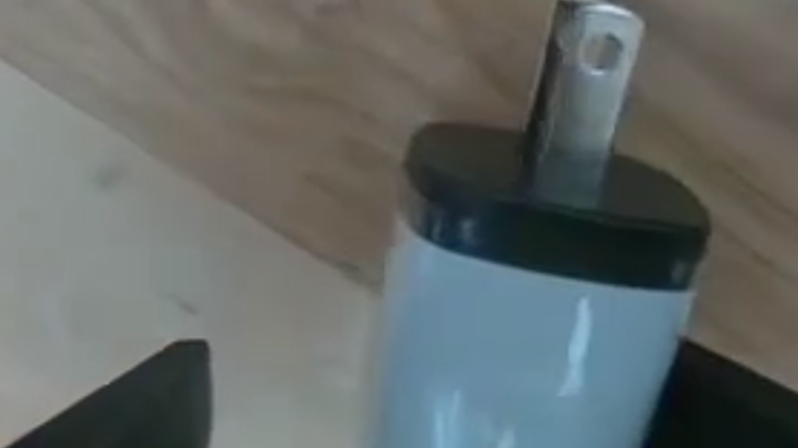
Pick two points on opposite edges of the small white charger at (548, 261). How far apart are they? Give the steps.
Actual size ≈ 3.0 cm
Endpoints: (394, 233), (696, 288)
Size in the image = sqrt((696 - 394)^2 + (288 - 233)^2) = 307 px
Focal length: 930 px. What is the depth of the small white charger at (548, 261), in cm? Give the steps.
Depth = focal length * actual size / size in the image = 930 * 3.0 / 307 = 9.1 cm
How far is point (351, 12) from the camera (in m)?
0.11
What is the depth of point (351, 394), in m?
0.12
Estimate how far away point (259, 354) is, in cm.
12.5
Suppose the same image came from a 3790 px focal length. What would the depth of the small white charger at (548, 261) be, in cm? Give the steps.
Depth = focal length * actual size / size in the image = 3790 * 3.0 / 307 = 37.0 cm
